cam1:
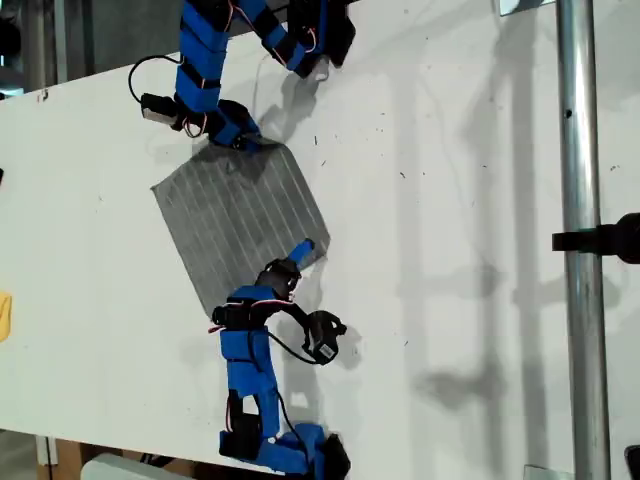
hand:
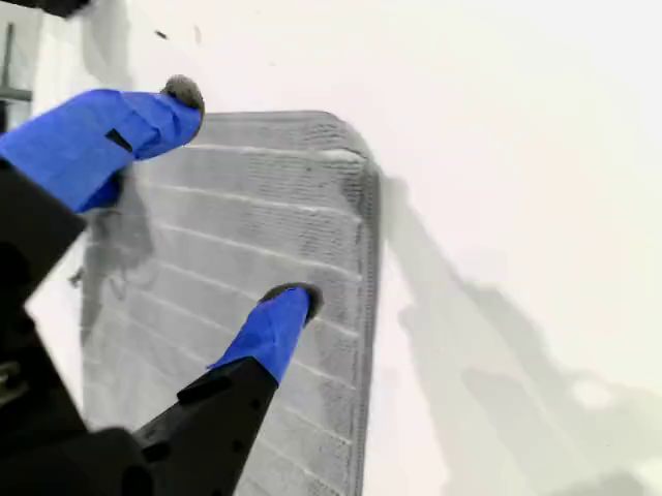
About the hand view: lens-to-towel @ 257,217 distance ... 23.4 cm
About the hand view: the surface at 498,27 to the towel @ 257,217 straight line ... 13.4 cm
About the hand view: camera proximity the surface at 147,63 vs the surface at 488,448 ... the surface at 488,448
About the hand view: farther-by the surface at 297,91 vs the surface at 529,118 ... 6.8 cm
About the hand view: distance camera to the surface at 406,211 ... 18.7 cm
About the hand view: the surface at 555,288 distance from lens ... 15.2 cm
